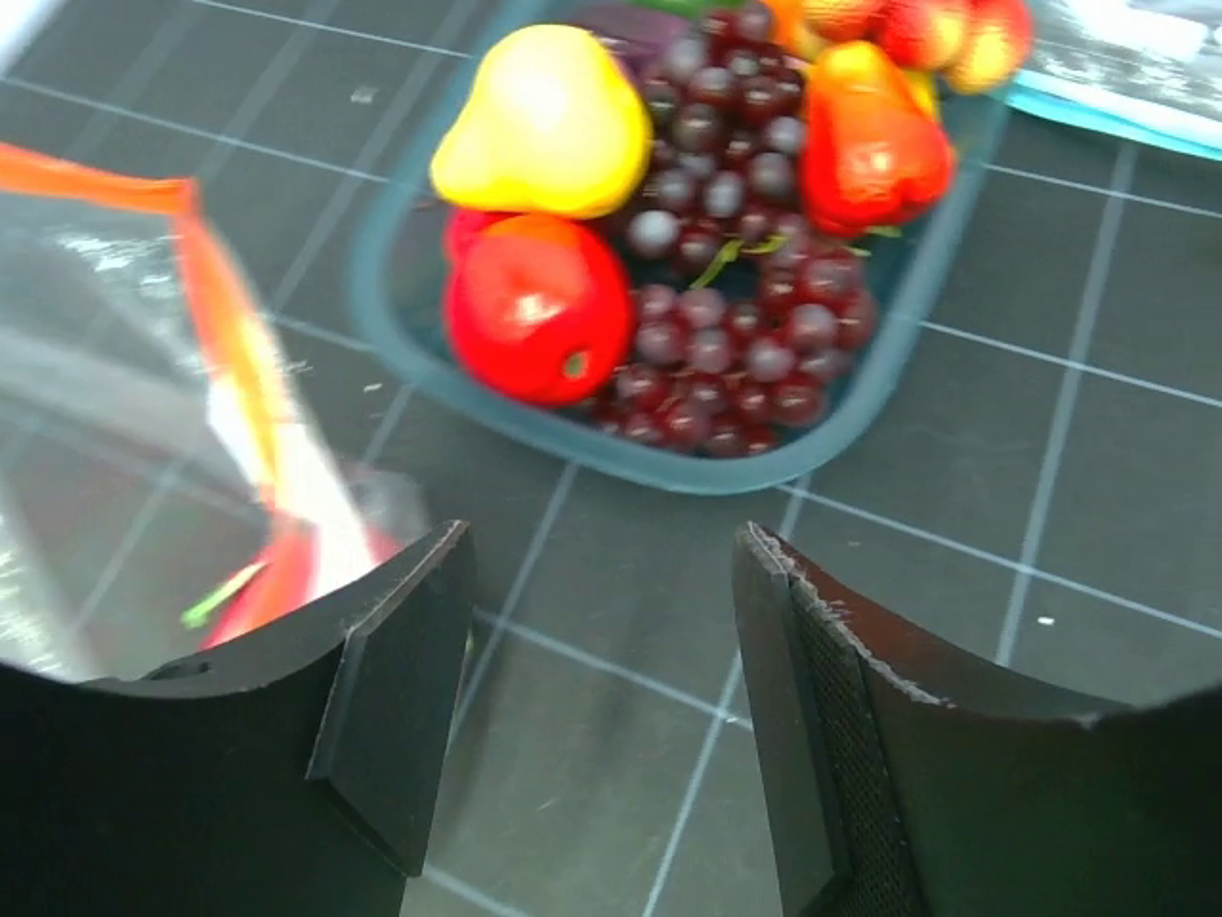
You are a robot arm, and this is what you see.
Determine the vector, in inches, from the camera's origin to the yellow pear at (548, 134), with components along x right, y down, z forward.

(-1.0, -4.9, 11.4)

